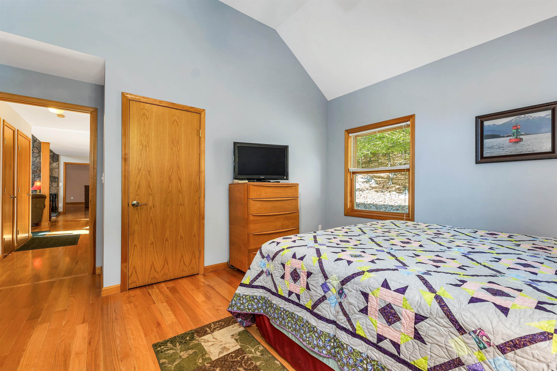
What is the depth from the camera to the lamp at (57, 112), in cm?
359.0
